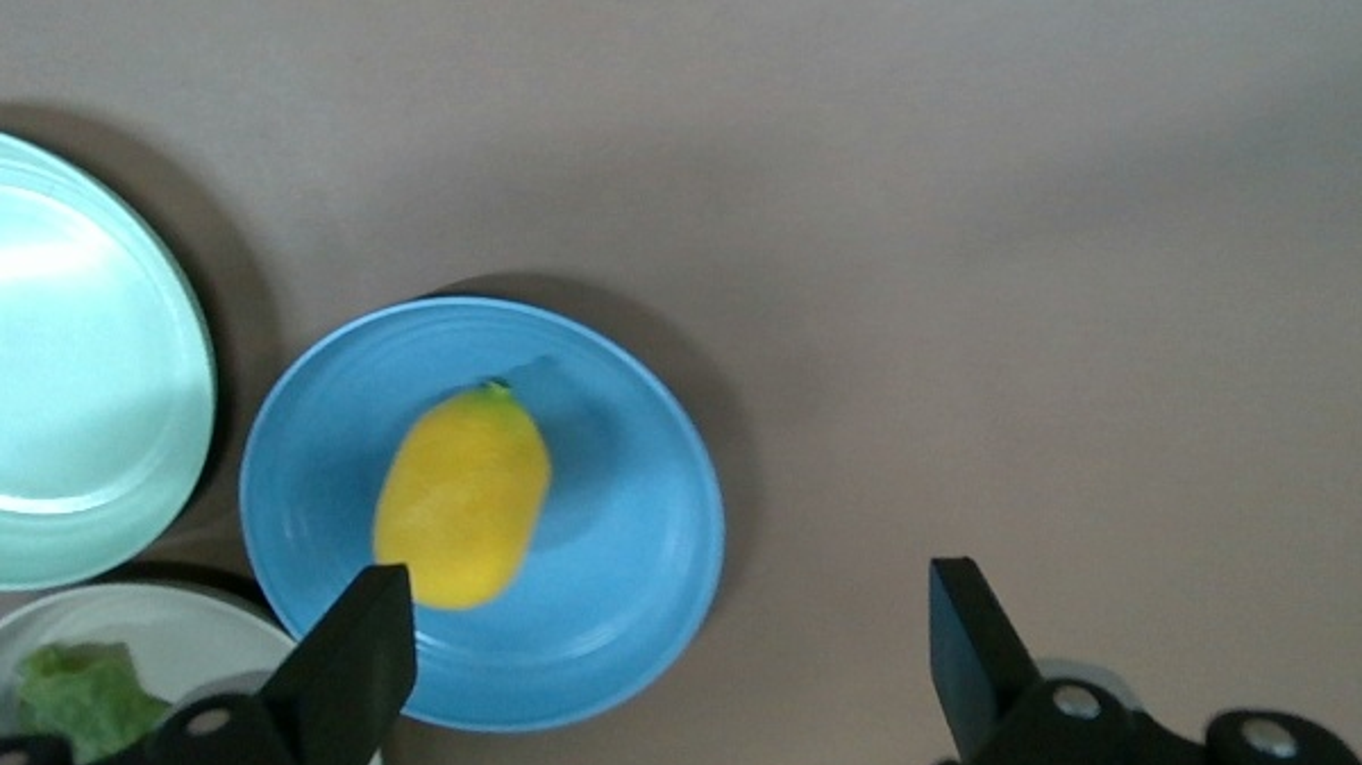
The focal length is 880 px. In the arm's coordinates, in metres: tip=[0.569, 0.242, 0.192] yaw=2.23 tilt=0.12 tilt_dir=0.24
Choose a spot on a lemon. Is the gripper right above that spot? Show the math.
Lemon: pixel (466, 482)
Going straight down, the gripper lands at: (722, 295)
Offset right in the image: about -0.089 m
Offset up in the image: about -0.053 m
Image right, in the arm's axes = (cos(yaw), sin(yaw)) = (cos(2.23), sin(2.23)) = (-0.612, 0.790)
Image up, in the arm's axes = (-sin(yaw), cos(yaw)) = (-0.790, -0.612)
Move = offset right * image right + offset up * image up = -0.089 * (-0.612, 0.790) + (-0.053) * (-0.790, -0.612) = (0.096, -0.038) m
Target = tip + move = (0.569, 0.242) + (0.096, -0.038) = (0.665, 0.204) m
Length of the move = sqrt(0.096^2 + (-0.038)^2) = 0.103 m
Lined up (within 0.02 m)? 0.103 >= 0.02, so no
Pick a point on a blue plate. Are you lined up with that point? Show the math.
Blue plate: pixel (107, 375)
Going straight down, the gripper lands at: (722, 295)
Offset right in the image: about -0.253 m
Offset up in the image: about -0.031 m
Image right, in the arm's axes = (cos(yaw), sin(yaw)) = (cos(2.23), sin(2.23)) = (-0.612, 0.790)
Image up, in the arm's axes = (-sin(yaw), cos(yaw)) = (-0.790, -0.612)
Move = offset right * image right + offset up * image up = -0.253 * (-0.612, 0.790) + (-0.031) * (-0.790, -0.612) = (0.179, -0.181) m
Target = tip + move = (0.569, 0.242) + (0.179, -0.181) = (0.748, 0.061) m
Length of the move = sqrt(0.179^2 + (-0.181)^2) = 0.255 m
Lined up (within 0.02 m)? 0.255 >= 0.02, so no
